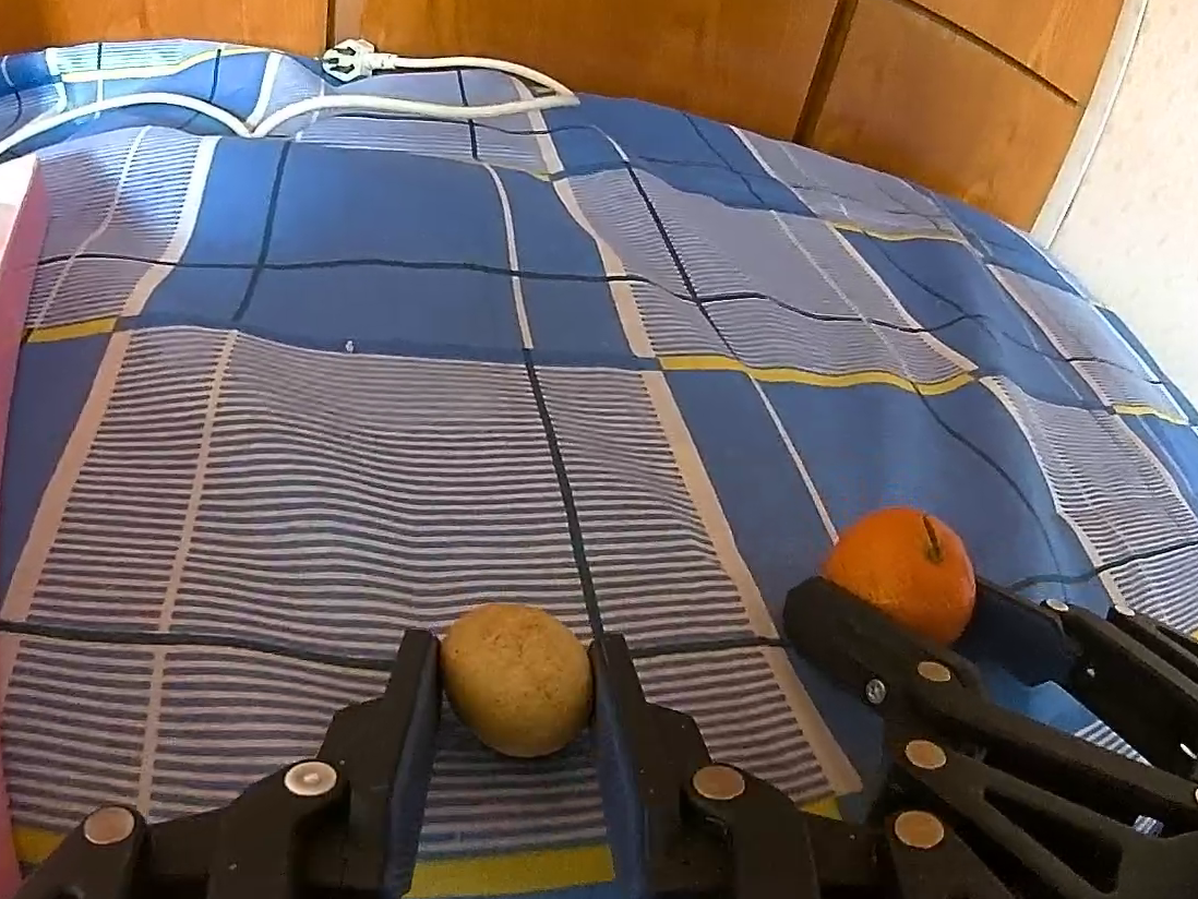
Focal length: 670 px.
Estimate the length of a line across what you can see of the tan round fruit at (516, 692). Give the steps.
True size ≈ 2.8 cm
Edge pixels: (516, 603), (516, 758)
Size in pixels = 758 − 603 = 155 px
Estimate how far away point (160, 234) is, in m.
0.234
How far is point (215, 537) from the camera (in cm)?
14.4
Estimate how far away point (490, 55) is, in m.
0.415
